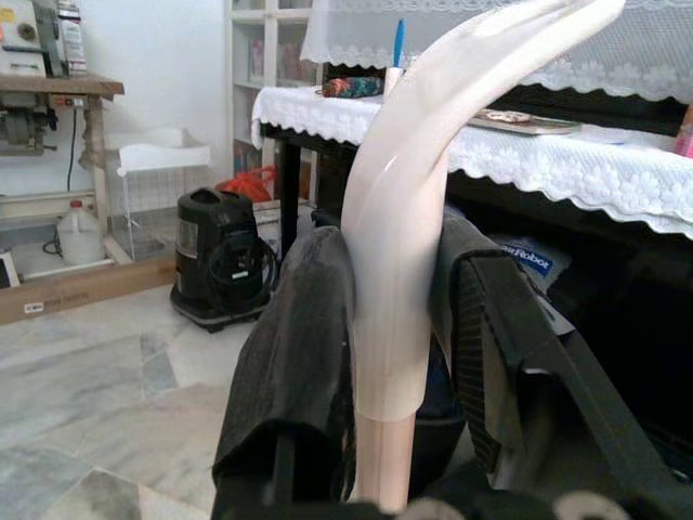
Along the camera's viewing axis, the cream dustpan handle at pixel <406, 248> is 83 millimetres out.
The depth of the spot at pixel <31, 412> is 1037 millimetres.
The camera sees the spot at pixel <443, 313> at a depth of 87 millimetres.
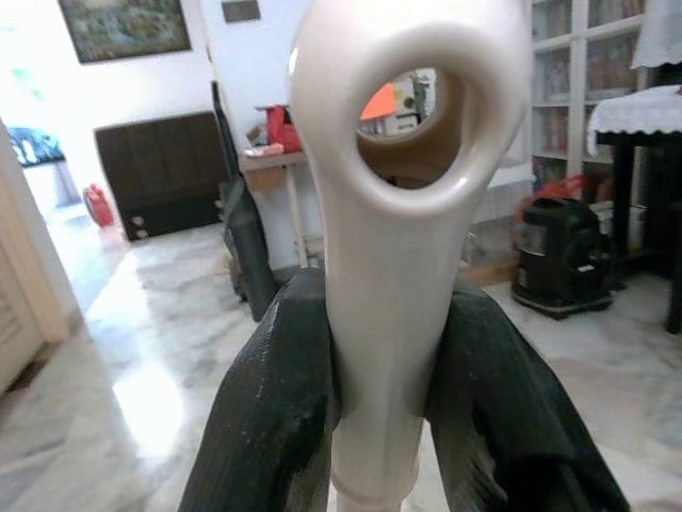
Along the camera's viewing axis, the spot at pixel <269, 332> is 70 millimetres out.
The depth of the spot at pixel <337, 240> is 62 millimetres.
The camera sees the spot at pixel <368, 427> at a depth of 84 millimetres.
